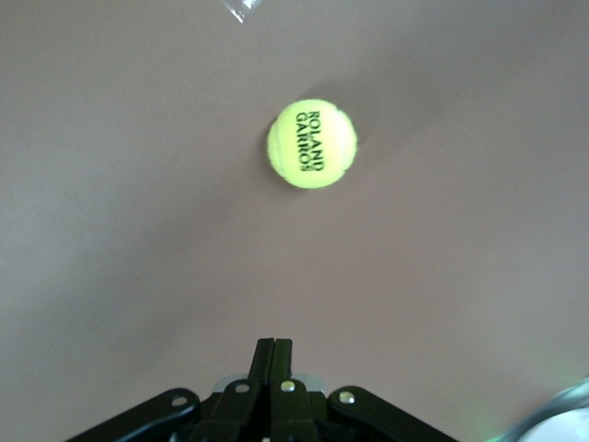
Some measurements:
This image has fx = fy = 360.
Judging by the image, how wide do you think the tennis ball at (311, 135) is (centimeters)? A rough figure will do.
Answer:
Maybe 6 cm.
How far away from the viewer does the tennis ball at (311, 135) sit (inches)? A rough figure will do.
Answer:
I'd say 10 in.
